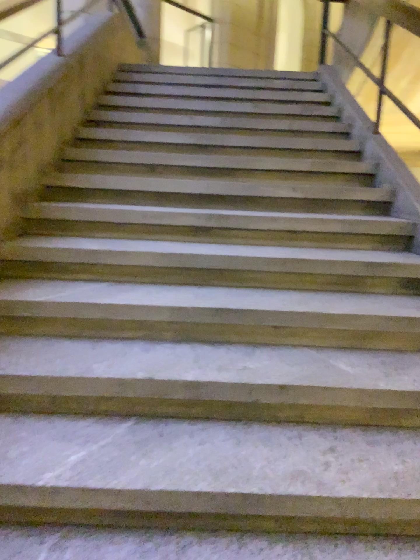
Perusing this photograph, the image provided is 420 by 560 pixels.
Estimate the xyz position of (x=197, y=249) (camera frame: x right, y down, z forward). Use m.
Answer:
(-0.05, -0.11, 2.05)

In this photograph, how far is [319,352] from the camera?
172 cm

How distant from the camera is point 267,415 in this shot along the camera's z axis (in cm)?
154

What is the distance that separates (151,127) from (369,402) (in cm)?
266

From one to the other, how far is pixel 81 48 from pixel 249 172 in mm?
1554

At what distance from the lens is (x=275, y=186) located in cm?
270

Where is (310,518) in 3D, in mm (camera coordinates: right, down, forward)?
(267, 643, 1233)

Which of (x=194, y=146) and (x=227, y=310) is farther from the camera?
(x=194, y=146)

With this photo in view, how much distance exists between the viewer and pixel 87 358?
159 centimetres

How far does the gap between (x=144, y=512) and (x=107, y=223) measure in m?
1.47

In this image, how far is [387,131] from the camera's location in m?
4.59

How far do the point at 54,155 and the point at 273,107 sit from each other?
1.88 meters

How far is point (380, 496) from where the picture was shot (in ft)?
4.01

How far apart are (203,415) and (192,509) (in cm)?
36

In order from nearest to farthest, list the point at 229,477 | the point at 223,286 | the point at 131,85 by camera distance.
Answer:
the point at 229,477 → the point at 223,286 → the point at 131,85

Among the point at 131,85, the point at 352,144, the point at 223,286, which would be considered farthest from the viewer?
the point at 131,85

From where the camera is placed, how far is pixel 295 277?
6.93ft

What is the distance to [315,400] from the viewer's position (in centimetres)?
154

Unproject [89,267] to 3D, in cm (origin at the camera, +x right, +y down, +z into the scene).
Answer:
(-54, -3, 213)

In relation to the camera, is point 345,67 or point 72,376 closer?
point 72,376

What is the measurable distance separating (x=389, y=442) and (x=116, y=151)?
2386 mm

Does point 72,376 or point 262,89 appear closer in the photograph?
point 72,376

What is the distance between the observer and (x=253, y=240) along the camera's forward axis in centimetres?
234
